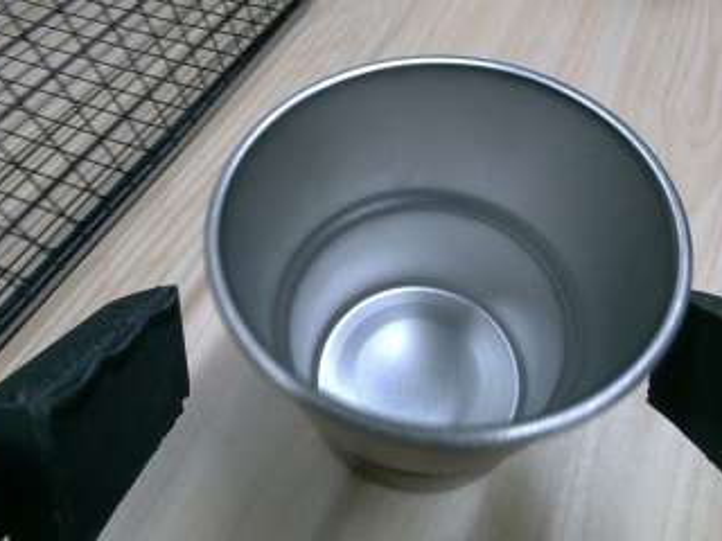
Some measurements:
[request] Point to the cup, then give the depth in centimetres.
[reply] (x=427, y=373), 13.9 cm
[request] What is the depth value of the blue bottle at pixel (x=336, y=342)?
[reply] I don't see a blue bottle.
[request] Which one is closer to the lens, the spot at pixel (x=553, y=285) or the spot at pixel (x=314, y=469), in this image?
[reply] The spot at pixel (x=553, y=285), it seems.
[request] Tell me the distance from the viewpoint to the spot at pixel (x=217, y=206).
[reply] About 8.2 cm from the camera.
